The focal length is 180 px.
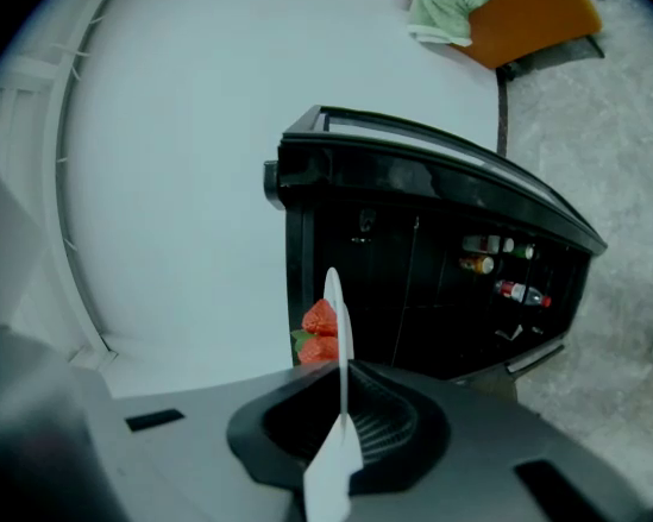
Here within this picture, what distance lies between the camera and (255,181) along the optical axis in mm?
676

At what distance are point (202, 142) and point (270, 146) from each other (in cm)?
29.6

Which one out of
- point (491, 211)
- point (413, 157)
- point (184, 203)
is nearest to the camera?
point (413, 157)

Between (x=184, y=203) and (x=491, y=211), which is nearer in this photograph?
(x=491, y=211)

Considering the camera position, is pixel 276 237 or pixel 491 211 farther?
pixel 276 237

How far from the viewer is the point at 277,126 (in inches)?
24.00

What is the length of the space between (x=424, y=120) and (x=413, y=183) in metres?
0.789

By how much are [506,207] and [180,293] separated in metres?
1.206

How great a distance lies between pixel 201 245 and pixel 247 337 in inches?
20.88

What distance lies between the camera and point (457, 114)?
1.944 feet

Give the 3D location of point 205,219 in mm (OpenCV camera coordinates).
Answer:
(-527, -181, 706)

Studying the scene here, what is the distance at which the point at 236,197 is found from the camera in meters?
0.690

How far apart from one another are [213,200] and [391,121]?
71.2 cm

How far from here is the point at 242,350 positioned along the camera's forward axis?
3.080ft

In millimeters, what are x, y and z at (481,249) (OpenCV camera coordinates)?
(488, -43, 451)

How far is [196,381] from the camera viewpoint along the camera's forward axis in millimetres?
877

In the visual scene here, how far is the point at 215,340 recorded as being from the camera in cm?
91.1

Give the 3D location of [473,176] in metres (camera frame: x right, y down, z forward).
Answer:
(0.151, -0.091, 0.142)

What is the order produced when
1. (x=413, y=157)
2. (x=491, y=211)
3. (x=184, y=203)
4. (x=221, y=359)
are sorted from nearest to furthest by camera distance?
(x=413, y=157) → (x=491, y=211) → (x=184, y=203) → (x=221, y=359)

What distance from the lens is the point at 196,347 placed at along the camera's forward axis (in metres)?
0.921

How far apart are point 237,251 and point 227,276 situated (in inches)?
5.37

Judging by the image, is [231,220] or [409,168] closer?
[409,168]

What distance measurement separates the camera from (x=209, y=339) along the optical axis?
0.908 m
